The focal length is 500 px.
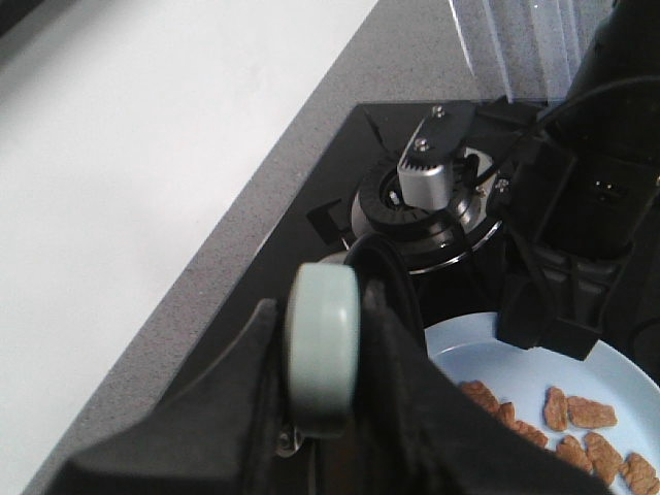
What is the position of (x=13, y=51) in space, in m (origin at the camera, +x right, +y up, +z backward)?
(-0.282, 0.155, -0.454)

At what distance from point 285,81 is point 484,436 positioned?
27.91 inches

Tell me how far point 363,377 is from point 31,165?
48.1cm

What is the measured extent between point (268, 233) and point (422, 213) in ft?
0.704

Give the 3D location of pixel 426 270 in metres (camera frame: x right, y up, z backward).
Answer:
(0.087, -0.042, -0.459)

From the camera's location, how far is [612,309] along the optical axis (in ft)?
1.211

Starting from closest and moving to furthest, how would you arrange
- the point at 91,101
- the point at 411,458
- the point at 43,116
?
the point at 411,458 < the point at 43,116 < the point at 91,101

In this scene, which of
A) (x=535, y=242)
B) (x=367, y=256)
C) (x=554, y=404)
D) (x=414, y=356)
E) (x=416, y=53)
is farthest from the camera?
(x=416, y=53)

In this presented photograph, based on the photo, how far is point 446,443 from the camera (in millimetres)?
65

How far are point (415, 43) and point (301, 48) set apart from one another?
166mm

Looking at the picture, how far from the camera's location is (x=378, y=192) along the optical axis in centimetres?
51.3

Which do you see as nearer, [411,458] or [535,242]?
[411,458]

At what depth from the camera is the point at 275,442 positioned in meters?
0.095

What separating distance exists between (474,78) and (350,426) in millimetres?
594

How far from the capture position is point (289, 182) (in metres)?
0.658

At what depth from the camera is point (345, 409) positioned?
3.91 inches

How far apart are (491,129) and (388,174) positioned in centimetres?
26.8

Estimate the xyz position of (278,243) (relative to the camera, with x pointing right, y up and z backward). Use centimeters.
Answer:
(-6.0, -2.2, -58.7)

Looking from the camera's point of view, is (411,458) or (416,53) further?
(416,53)

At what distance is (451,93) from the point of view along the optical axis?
63.0cm

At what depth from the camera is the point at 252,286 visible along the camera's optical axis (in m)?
0.561

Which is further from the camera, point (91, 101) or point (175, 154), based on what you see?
point (175, 154)

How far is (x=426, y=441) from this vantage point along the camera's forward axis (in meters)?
0.066
